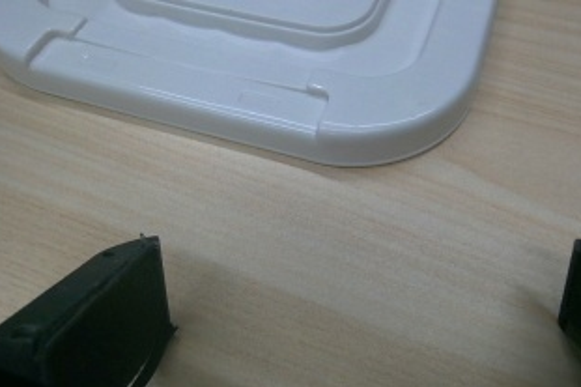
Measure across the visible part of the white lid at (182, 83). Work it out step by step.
Actual size ≈ 13.9 cm
Endpoints: (25, 83), (475, 83)
Size in the image = 475 - 25 = 450 px
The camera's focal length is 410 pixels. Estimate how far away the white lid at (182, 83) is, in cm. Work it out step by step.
Depth = focal length * actual size / size in the image = 410 * 13.9 / 450 = 12.7 cm
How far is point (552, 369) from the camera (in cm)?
9.2
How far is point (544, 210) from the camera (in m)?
0.11
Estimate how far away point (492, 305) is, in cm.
9.9
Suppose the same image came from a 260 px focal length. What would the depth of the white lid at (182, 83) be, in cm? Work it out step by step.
Depth = focal length * actual size / size in the image = 260 * 13.9 / 450 = 8.0 cm
